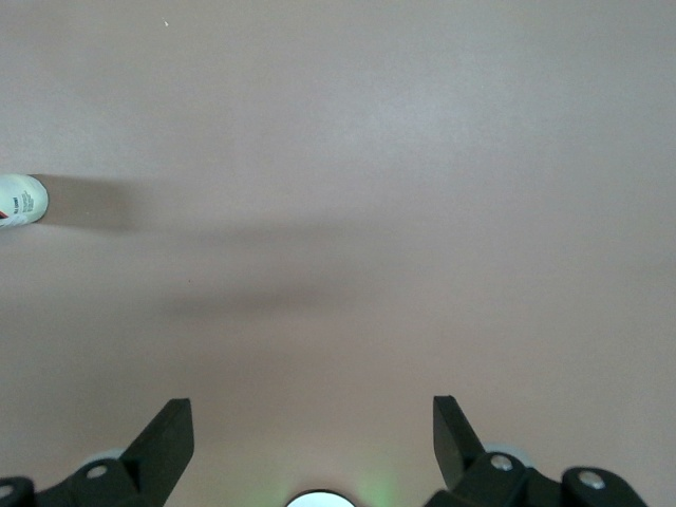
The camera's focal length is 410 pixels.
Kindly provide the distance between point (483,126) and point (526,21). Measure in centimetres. around 14.3 cm
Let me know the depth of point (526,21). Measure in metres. around 0.542 m
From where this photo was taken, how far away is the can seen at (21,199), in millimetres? around 539 mm
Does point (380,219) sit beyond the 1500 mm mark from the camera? nope
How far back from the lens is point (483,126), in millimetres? around 573 mm
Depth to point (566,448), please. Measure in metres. around 0.676 m
